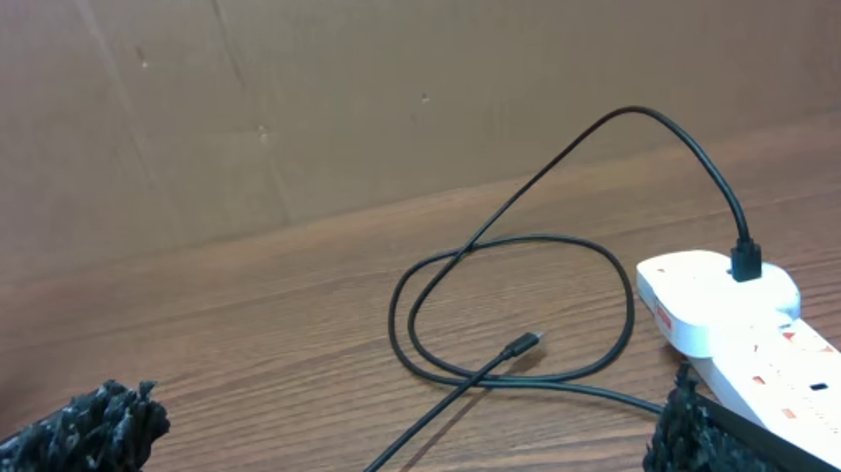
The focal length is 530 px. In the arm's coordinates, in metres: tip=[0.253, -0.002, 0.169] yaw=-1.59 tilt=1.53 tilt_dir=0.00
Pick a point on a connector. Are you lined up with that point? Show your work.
Connector: at (747, 248)
Going straight down, the gripper lands: below the picture
Gap right in the picture ≈ 0.162 m
Gap up in the picture ≈ 0.177 m
Picture right, in the arm's axes = (cos(yaw), sin(yaw)) = (cos(-1.59), sin(-1.59)) = (-0.019, -1.000)
Picture up, in the arm's axes = (-sin(yaw), cos(yaw)) = (1.000, -0.019)
Move = gap right × picture right + gap up × picture up = 0.162 × (-0.019, -1.000) + 0.177 × (1.000, -0.019) = (0.174, -0.165) m
Goal = tip + move = (0.253, -0.002) + (0.174, -0.165) = (0.427, -0.167) m
Length of the move = √(0.174² + (-0.165)²) = 0.240 m
Lined up (within 0.02 m)? 0.240 ≥ 0.02, so no
